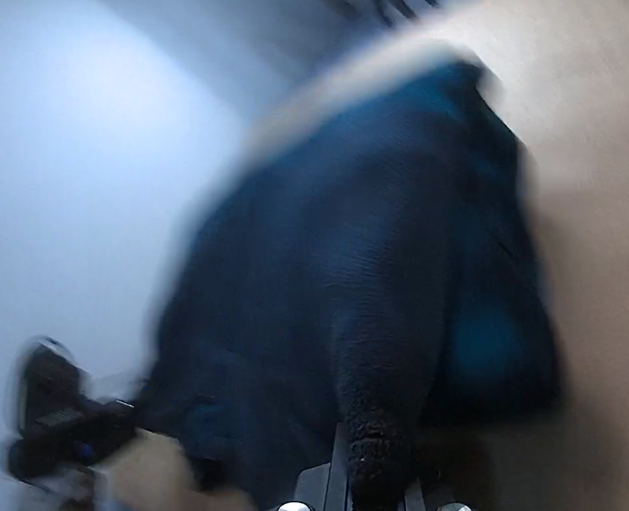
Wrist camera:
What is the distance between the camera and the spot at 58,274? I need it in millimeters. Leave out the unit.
538
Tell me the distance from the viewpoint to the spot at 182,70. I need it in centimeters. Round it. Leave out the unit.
69
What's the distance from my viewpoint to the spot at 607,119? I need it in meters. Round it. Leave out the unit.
0.18
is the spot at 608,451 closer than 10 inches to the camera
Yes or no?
yes
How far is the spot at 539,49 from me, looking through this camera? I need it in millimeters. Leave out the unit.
269
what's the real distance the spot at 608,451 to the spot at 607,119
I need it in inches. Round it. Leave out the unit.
7
